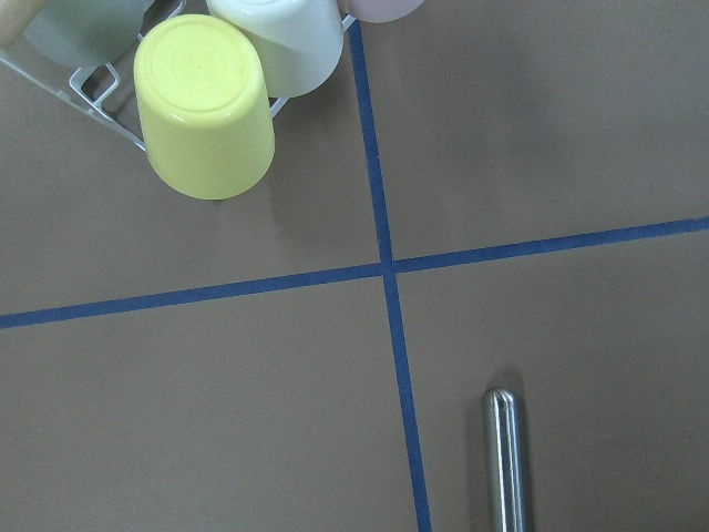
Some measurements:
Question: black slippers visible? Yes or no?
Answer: No

